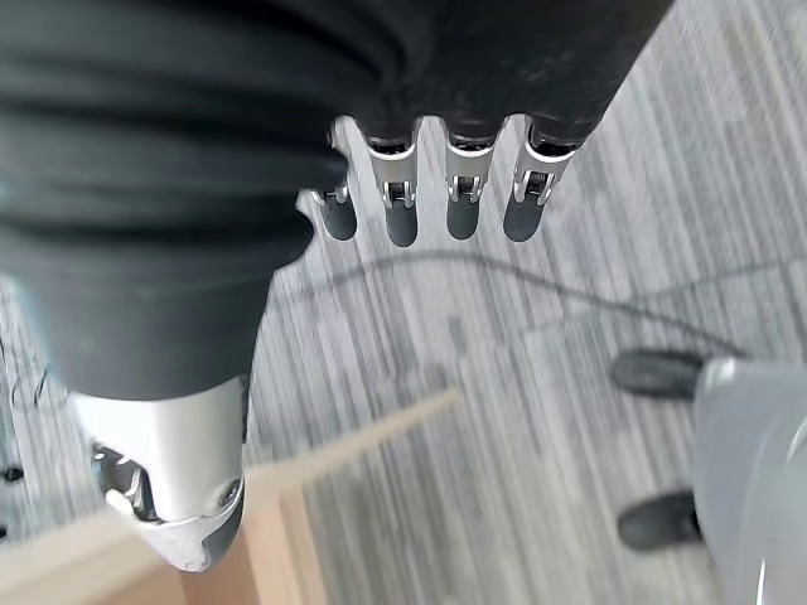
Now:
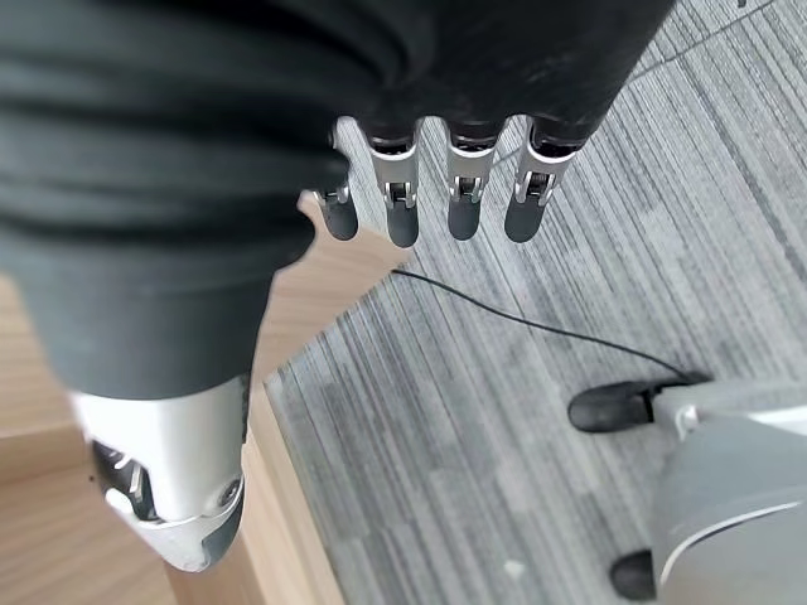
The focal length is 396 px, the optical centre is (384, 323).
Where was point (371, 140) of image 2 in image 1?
on the gripper
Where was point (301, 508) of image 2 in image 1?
[313, 586]
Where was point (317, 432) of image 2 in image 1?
[336, 519]
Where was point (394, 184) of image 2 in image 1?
on the gripper
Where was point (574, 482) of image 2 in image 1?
out of view
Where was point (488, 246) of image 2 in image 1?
[543, 398]
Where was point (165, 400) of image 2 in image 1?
on the gripper
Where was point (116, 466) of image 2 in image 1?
on the gripper
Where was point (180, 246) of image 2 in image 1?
on the gripper
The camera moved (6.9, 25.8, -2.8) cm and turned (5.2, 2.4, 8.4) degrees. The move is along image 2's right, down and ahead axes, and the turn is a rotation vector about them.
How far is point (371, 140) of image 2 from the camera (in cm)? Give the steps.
Same point in image 1: it moves with the camera, so can't triangulate
Depth ≈ 11.3 cm
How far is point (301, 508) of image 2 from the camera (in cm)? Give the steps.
Same point in image 1: (313, 586)
Lens distortion: small
Corrected for the turn = (313, 586) rotated by (-5.2, -2.4, -8.4) degrees = (335, 653)
Disparity in y = 653 - 508 = 145 px
Pixels from centre = 653 - 323 = 330 px
Depth = (focal length × move down - pixels from centre × move ahead) / disparity = (396 × 25.8 - 330 × (-2.8)) / 145 = (10216.8 - (-924)) / 145 = 11140.8 / 145 = 76.8 cm
